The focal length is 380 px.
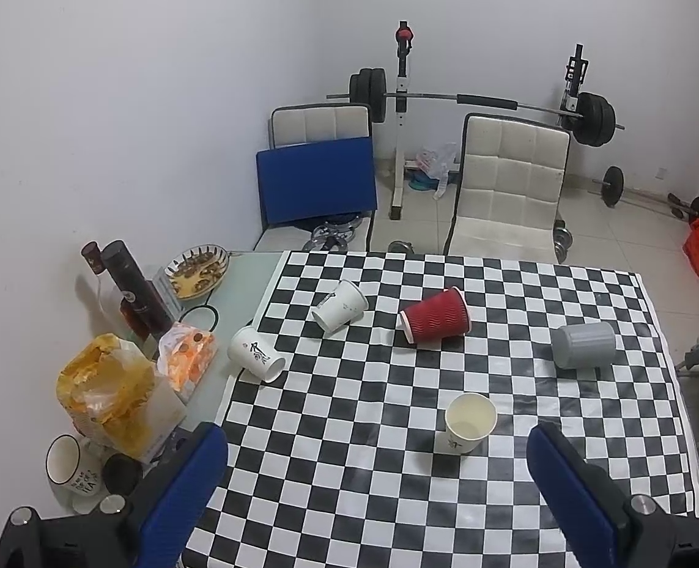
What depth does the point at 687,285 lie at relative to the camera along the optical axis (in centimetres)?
165.4

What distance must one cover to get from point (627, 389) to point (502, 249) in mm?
842

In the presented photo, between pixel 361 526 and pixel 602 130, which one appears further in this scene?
pixel 602 130

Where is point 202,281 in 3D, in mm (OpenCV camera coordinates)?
(-347, -10, 843)

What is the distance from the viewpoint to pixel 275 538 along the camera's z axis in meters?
0.458

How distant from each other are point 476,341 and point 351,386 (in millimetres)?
251

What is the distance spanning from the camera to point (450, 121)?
224.7cm

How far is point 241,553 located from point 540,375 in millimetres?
592

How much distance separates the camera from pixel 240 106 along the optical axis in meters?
1.174

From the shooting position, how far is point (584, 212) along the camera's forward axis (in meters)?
2.190

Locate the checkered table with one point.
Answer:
[310, 488]

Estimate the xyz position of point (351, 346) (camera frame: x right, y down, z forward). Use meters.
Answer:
(0.003, 0.117, 0.699)

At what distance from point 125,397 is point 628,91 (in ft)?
9.695

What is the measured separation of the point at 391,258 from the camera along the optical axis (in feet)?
2.821

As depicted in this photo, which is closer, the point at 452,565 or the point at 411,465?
the point at 452,565

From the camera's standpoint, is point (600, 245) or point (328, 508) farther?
point (600, 245)

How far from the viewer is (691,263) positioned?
1.776 metres

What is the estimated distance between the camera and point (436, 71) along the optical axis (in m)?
2.026
